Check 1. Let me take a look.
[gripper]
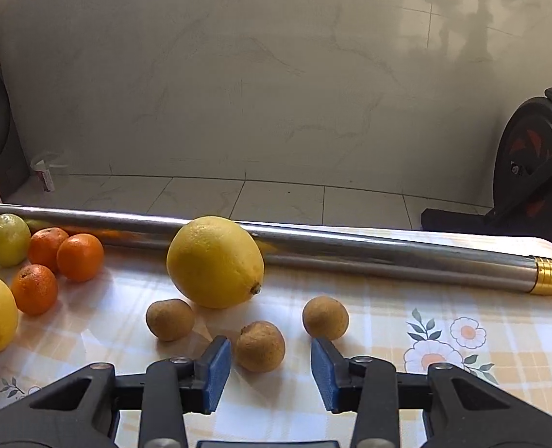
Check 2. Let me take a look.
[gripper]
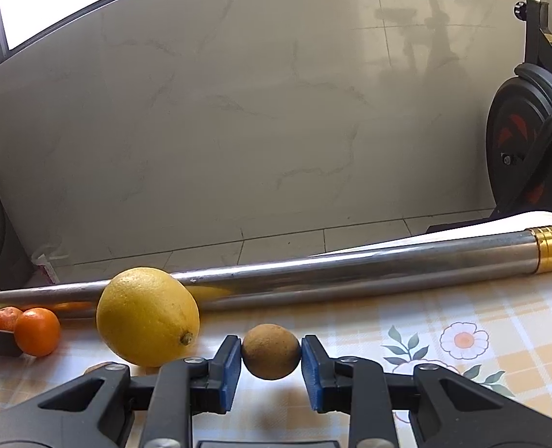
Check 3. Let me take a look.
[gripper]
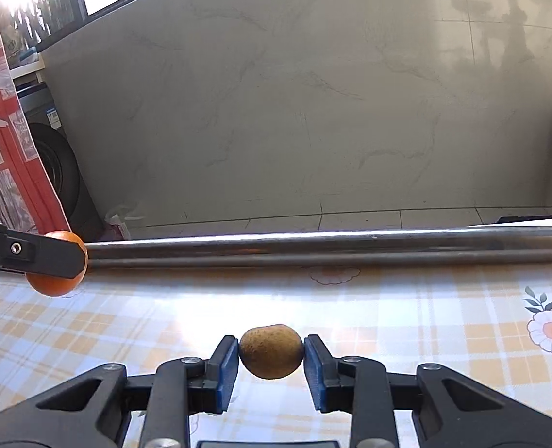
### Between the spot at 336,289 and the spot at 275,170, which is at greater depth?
Looks like the spot at 275,170.

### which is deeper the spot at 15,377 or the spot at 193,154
The spot at 193,154, I'd say.

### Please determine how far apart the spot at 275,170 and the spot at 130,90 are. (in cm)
That's roughly 62.6 cm.

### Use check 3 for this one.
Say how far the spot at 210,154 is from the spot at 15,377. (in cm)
That's roughly 113.2 cm.

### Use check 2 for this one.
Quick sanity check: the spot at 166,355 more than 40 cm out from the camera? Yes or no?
no

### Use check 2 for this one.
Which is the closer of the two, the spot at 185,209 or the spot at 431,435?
It's the spot at 431,435.

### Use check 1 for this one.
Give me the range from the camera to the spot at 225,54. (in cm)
Estimated at 103.7 cm.

